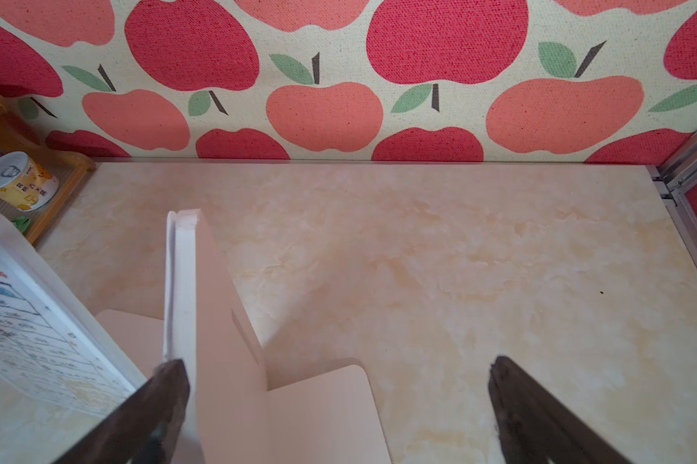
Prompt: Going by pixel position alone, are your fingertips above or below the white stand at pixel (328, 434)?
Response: above

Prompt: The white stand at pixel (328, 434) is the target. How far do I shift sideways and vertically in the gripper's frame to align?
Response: 0.9 cm to the left, 27.5 cm down

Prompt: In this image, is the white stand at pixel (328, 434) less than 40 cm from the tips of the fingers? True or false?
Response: true

